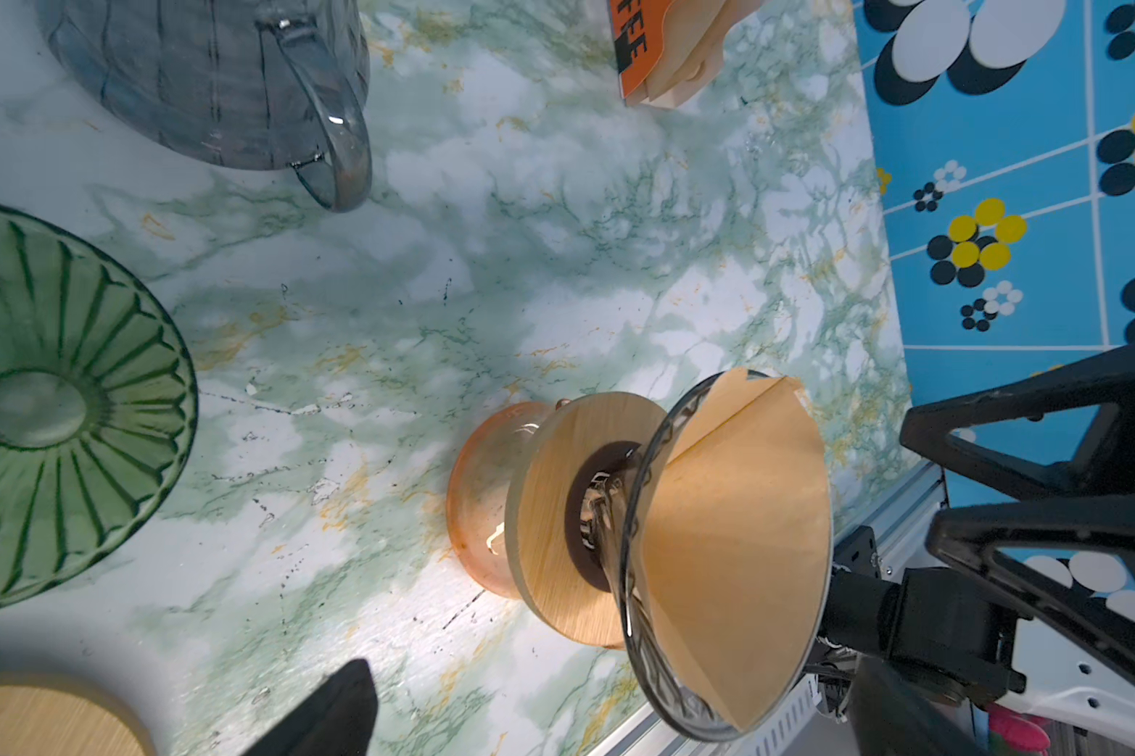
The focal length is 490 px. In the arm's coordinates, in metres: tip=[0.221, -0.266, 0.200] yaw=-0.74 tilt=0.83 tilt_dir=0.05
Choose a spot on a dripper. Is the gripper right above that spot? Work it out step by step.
Dripper: at (636, 639)
Going straight down, the gripper lands at: (373, 539)
Error right in the picture: about 0.027 m
Error up in the picture: about -0.005 m
Picture right, in the arm's axes = (cos(yaw), sin(yaw)) = (cos(-0.74), sin(-0.74)) = (0.738, -0.674)
Picture up, in the arm's axes = (-sin(yaw), cos(yaw)) = (0.674, 0.738)
Move = error right * picture right + error up * picture up = 0.027 * (0.738, -0.674) + (-0.005) * (0.674, 0.738) = (0.017, -0.022) m
Goal = tip + move = (0.221, -0.266) + (0.017, -0.022) = (0.238, -0.288) m
Distance to move = sqrt(0.017^2 + (-0.022)^2) = 0.028 m
Lined up (within 0.02 m)? 0.028 >= 0.02, so no
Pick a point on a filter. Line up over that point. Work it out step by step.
Filter: at (734, 541)
Going straight down, the gripper lands at: (373, 539)
Error right in the picture: about 0.104 m
Error up in the picture: about 0.007 m
Picture right, in the arm's axes = (cos(yaw), sin(yaw)) = (cos(-0.74), sin(-0.74)) = (0.738, -0.674)
Picture up, in the arm's axes = (-sin(yaw), cos(yaw)) = (0.674, 0.738)
Move = error right * picture right + error up * picture up = 0.104 * (0.738, -0.674) + 0.007 * (0.674, 0.738) = (0.081, -0.065) m
Goal = tip + move = (0.221, -0.266) + (0.081, -0.065) = (0.302, -0.331) m
Distance to move = sqrt(0.081^2 + (-0.065)^2) = 0.104 m
Lined up to begin with (within 0.02 m)? 0.104 >= 0.02, so no
